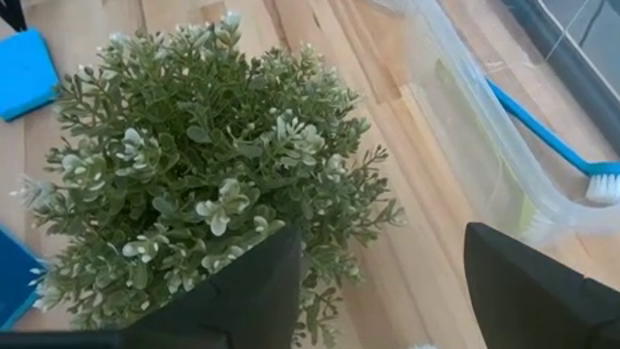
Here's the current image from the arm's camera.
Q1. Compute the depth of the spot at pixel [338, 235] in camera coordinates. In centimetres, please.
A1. Around 22.2 centimetres

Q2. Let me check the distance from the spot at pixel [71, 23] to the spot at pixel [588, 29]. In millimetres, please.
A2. Around 555 millimetres

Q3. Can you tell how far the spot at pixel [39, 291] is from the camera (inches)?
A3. Around 7.6 inches

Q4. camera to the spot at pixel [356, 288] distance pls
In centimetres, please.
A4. Around 34.5 centimetres

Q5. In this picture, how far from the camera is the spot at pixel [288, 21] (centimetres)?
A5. Around 48.5 centimetres

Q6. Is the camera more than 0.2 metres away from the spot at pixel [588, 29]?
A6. Yes

